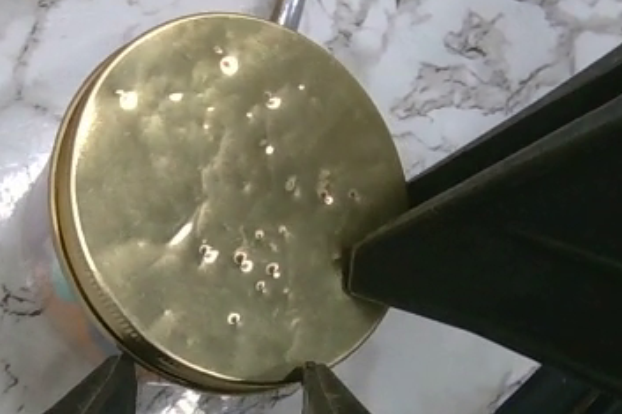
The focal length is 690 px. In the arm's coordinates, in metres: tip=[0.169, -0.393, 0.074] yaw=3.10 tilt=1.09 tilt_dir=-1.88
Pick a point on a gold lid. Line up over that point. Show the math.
Gold lid: at (224, 162)
Spot straight below the gripper: (225, 382)
Error right in the picture ~ -0.004 m
Error up in the picture ~ 0.046 m
Picture right, in the arm's axes = (cos(yaw), sin(yaw)) = (cos(3.10), sin(3.10)) = (-0.999, 0.042)
Picture up, in the arm's axes = (-sin(yaw), cos(yaw)) = (-0.042, -0.999)
Move = error right * picture right + error up * picture up = -0.004 * (-0.999, 0.042) + 0.046 * (-0.042, -0.999) = (0.002, -0.046) m
Goal = tip + move = (0.169, -0.393) + (0.002, -0.046) = (0.171, -0.439) m
Length of the move = sqrt(0.002**2 + (-0.046)**2) = 0.046 m
Lined up before the move (within 0.02 m)? 0.046 >= 0.02, so no
